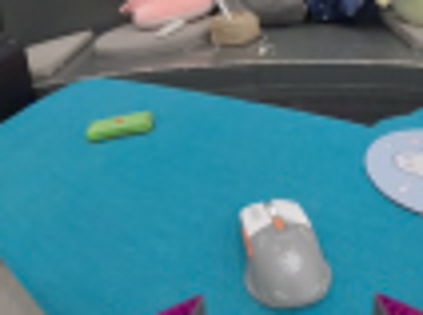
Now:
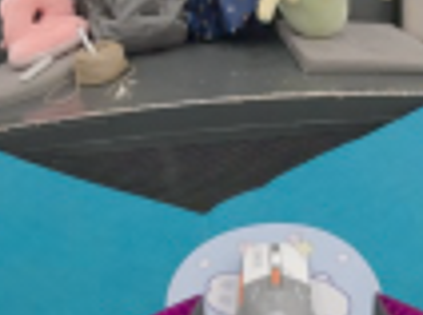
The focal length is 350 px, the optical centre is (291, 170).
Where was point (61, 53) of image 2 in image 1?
[195, 17]
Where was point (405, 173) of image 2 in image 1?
out of view
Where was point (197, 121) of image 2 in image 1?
[334, 77]
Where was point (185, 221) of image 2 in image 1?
[360, 126]
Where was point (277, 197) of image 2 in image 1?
[422, 119]
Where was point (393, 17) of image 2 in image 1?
out of view
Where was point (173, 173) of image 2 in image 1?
hidden
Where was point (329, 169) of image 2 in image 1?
out of view
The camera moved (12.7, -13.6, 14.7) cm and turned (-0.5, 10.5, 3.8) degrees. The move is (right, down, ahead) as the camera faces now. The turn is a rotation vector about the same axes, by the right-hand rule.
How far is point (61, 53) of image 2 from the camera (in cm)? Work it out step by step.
In image 1: (195, 17)
Lens distortion: too large to triangulate
Estimated depth ~ 83.0 cm
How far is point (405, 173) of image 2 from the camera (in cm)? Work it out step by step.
In image 1: out of view, so can't triangulate
Estimated depth ~ 49.1 cm
